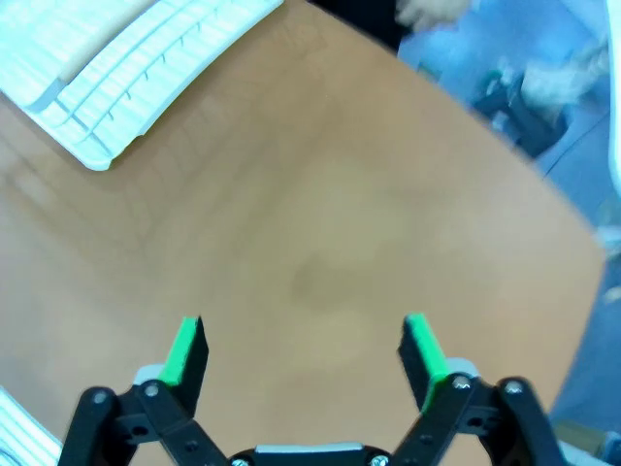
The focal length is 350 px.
The surface at (x=222, y=262) — depth, in cm? Tell me briefly.
The surface at (x=222, y=262) sits about 31.4 centimetres away.

How far apart are the surface at (x=222, y=262) and the surface at (x=526, y=50) in real space, point to point, in cm? Tell me briefly.
It's about 183.6 centimetres.

What's nearer the camera in this picture, the surface at (x=526, y=50) or the surface at (x=348, y=248)? Tell me briefly.
The surface at (x=348, y=248), by the look of it.

How much extra depth does the surface at (x=364, y=57) have over the surface at (x=23, y=302), in cm? Tell me briefly.
8.1 centimetres behind.

Guess how far the surface at (x=28, y=174) is from the lens. (Unit: cm) Tell me briefly.
It's about 29.4 centimetres away.

